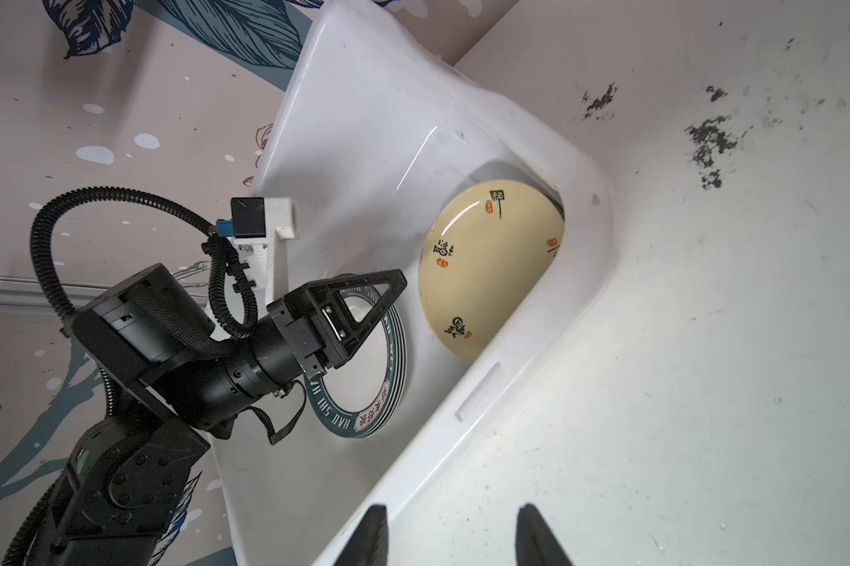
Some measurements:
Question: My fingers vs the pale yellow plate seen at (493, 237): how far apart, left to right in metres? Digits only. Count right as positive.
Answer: +0.043

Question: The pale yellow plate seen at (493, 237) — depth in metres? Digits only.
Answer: 0.331

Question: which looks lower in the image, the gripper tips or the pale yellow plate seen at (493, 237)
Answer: the gripper tips

